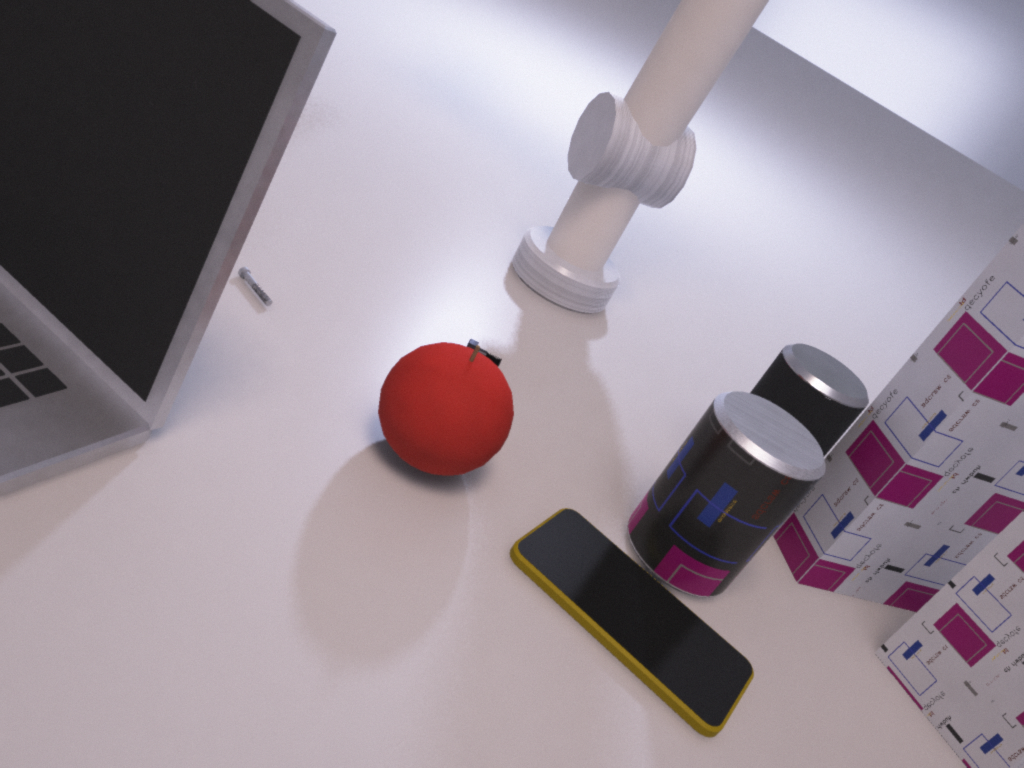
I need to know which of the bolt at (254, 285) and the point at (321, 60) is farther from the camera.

The bolt at (254, 285) is the more distant one.

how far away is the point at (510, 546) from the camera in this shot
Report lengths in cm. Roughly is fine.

49 cm or so.

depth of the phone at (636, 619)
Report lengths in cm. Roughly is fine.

About 47 cm.

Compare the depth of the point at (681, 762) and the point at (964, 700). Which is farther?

It would be the point at (964, 700).

